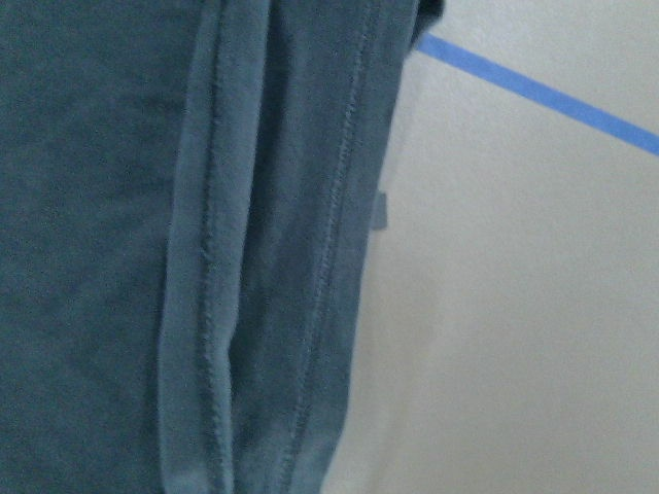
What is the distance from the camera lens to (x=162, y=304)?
0.18 m

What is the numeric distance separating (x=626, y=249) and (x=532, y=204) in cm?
5.6

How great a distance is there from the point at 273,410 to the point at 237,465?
2.6cm

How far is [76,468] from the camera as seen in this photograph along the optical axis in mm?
180

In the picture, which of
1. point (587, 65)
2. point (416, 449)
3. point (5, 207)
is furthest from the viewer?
point (587, 65)

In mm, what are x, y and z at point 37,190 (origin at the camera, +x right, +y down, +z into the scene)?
(-110, -21, 179)

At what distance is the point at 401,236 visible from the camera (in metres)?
0.21

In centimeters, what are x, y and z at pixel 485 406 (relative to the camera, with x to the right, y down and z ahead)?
(7.1, 7.4, 21.9)

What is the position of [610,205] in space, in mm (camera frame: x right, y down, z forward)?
(139, -20, 236)

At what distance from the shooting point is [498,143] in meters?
0.23

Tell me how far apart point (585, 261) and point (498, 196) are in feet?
0.18

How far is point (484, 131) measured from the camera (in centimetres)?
22.5

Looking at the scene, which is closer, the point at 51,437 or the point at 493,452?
the point at 51,437

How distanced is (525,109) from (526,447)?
160mm

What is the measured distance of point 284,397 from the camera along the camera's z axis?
190 millimetres

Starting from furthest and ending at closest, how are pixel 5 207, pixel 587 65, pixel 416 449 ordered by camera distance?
1. pixel 587 65
2. pixel 416 449
3. pixel 5 207

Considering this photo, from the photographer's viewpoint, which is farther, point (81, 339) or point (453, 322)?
point (453, 322)

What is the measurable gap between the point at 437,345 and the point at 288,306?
0.233ft

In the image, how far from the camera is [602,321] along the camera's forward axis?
0.23 m

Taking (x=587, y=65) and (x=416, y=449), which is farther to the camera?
(x=587, y=65)

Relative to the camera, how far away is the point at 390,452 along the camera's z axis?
0.686ft

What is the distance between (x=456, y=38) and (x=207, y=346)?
178mm

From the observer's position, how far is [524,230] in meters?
0.23
